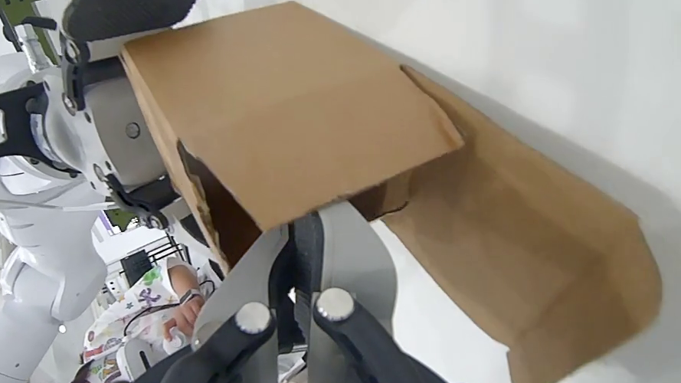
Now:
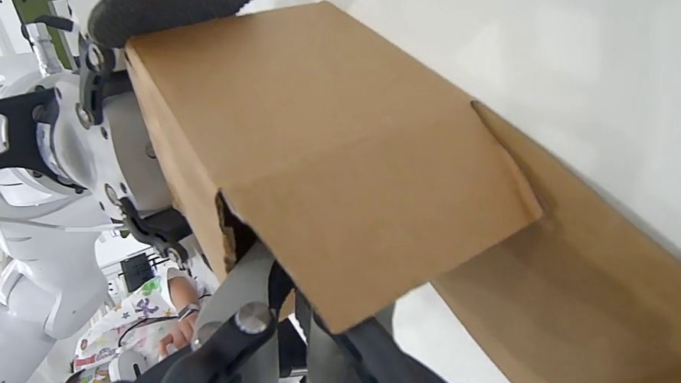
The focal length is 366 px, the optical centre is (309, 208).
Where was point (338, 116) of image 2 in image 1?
[290, 81]
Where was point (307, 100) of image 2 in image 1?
[265, 71]
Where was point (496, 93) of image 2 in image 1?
[417, 55]
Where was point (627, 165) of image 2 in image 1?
[510, 101]
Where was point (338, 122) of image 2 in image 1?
[289, 87]
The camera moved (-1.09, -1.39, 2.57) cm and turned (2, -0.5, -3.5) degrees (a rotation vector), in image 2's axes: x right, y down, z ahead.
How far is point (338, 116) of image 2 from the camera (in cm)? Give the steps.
In image 1: (290, 81)
Lens distortion: small
Without the rotation = (290, 81) rotated by (-2, 0.5, 3.5) degrees = (301, 94)
Disparity in x = 301 - 338 = -37 px
Pixels from centre = 301 - 309 = -8 px
Depth = (focal length * move right - pixels from centre * move ahead) / disparity = (366 * (-1.09) - (-8) * 2.57) / (-37) = (-398.94 - (-20.56)) / (-37) = -378.38 / (-37) = 10.2 cm
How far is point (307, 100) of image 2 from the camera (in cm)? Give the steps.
In image 1: (265, 71)
Lens distortion: small
Without the rotation = (265, 71) rotated by (-2, 0.5, 3.5) degrees = (277, 83)
Disparity in x = 277 - 307 = -30 px
Pixels from centre = 277 - 309 = -32 px
Depth = (focal length * move right - pixels from centre * move ahead) / disparity = (366 * (-1.09) - (-32) * 2.57) / (-30) = (-398.94 - (-82.24)) / (-30) = -316.7 / (-30) = 10.6 cm
